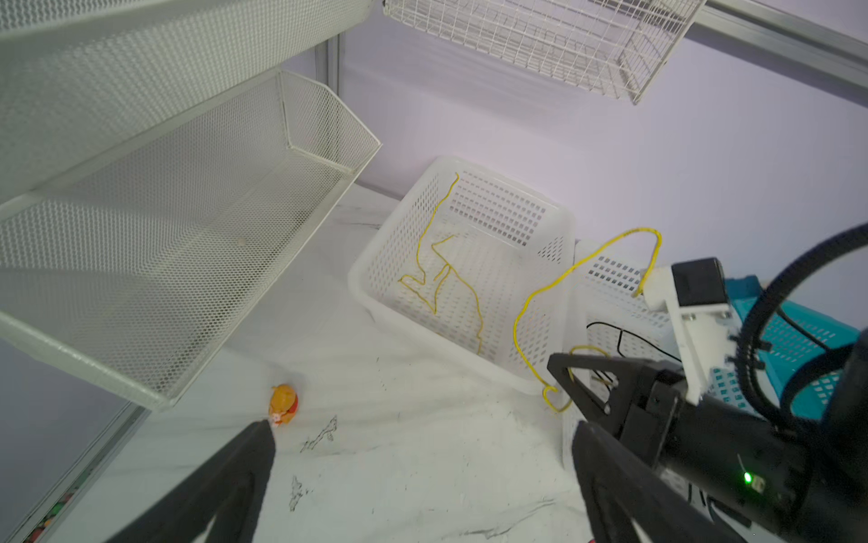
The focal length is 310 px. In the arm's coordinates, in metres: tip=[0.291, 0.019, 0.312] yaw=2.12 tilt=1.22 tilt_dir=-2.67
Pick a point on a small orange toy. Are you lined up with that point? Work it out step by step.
Small orange toy: pixel (285, 398)
Spot straight below the gripper: (359, 531)
Offset right in the picture ≈ -0.095 m
Offset up in the picture ≈ 0.099 m
Picture right, in the arm's axes = (cos(yaw), sin(yaw)) = (cos(2.12), sin(2.12)) = (-0.522, 0.853)
Picture up, in the arm's axes = (-sin(yaw), cos(yaw)) = (-0.853, -0.522)
Move = offset right × picture right + offset up × picture up = -0.095 × (-0.522, 0.853) + 0.099 × (-0.853, -0.522) = (-0.035, -0.133) m
New position = tip + move = (0.291, 0.019) + (-0.035, -0.133) = (0.256, -0.114) m
Distance to move = √((-0.035)² + (-0.133)²) = 0.138 m
Lined up (within 0.02 m)? 0.138 ≥ 0.02, so no
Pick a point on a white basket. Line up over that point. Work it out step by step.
White basket: pixel (149, 245)
Spot straight below the gripper: (359, 531)
Offset right in the picture ≈ -0.222 m
Offset up in the picture ≈ 0.174 m
Picture right, in the arm's axes = (cos(yaw), sin(yaw)) = (cos(2.12), sin(2.12)) = (-0.522, 0.853)
Picture up, in the arm's axes = (-sin(yaw), cos(yaw)) = (-0.853, -0.522)
Move = offset right × picture right + offset up × picture up = -0.222 × (-0.522, 0.853) + 0.174 × (-0.853, -0.522) = (-0.033, -0.280) m
New position = tip + move = (0.291, 0.019) + (-0.033, -0.280) = (0.258, -0.261) m
Distance to move = √((-0.033)² + (-0.280)²) = 0.282 m
Lined up to begin with (within 0.02 m)? 0.282 ≥ 0.02, so no
